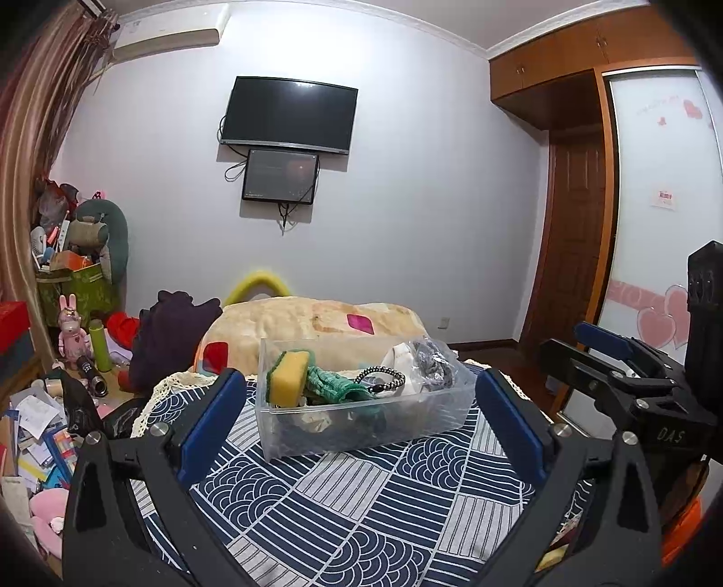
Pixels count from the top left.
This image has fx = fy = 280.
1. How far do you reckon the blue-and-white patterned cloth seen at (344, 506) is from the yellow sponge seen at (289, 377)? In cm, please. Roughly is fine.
14
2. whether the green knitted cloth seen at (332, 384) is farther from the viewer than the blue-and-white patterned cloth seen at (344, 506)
Yes.
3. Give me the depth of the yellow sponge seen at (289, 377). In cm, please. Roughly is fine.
24
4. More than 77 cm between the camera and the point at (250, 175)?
Yes.
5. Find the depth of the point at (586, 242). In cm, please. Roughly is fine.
154
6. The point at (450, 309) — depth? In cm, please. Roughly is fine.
200
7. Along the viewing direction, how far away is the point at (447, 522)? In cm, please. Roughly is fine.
18
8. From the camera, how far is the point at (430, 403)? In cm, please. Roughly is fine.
28
